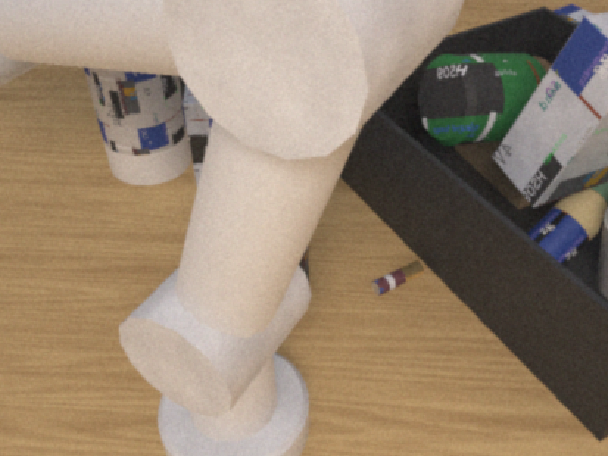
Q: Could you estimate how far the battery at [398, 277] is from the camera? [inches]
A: 25.0 in.
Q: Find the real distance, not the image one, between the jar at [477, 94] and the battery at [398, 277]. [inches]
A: 7.0 in.
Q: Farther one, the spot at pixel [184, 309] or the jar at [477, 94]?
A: The jar at [477, 94].
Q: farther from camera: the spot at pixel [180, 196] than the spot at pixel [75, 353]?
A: Yes.
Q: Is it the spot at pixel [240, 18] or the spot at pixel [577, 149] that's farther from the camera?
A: The spot at pixel [577, 149].
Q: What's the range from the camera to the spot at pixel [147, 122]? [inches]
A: 28.0 in.
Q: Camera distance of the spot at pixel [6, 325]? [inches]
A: 24.7 in.
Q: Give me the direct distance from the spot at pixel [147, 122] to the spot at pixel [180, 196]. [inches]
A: 3.3 in.
